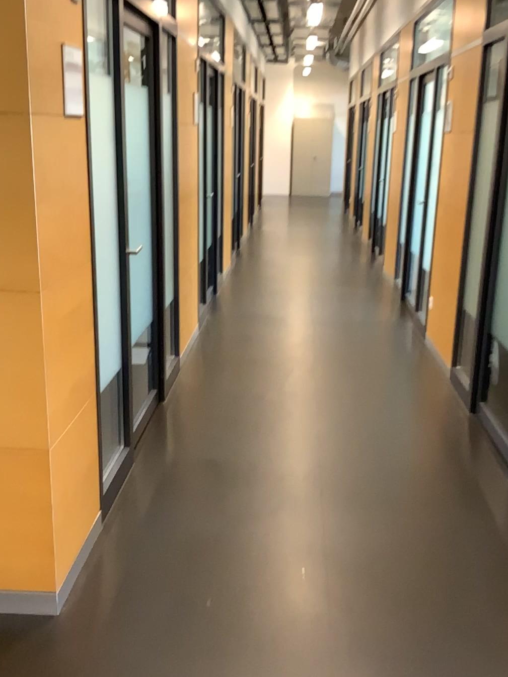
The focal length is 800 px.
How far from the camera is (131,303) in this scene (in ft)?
12.3

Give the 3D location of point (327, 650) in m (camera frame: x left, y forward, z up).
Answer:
(-0.23, 2.48, -0.97)

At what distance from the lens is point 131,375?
384 cm

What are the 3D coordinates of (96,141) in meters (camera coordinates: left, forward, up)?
(0.64, 3.31, 0.80)

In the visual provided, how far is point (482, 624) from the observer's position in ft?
8.60

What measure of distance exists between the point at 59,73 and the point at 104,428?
161 cm

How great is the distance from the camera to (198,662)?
7.91 feet

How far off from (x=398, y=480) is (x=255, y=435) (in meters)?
0.82

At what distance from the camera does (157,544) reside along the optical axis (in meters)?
3.11

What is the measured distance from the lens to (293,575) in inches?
115

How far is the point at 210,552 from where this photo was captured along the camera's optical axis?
3.06 m

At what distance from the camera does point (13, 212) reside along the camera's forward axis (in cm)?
233

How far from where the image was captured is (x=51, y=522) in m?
2.60

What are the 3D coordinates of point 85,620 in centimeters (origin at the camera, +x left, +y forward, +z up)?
(55, 261, -92)

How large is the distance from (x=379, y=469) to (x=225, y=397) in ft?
3.86
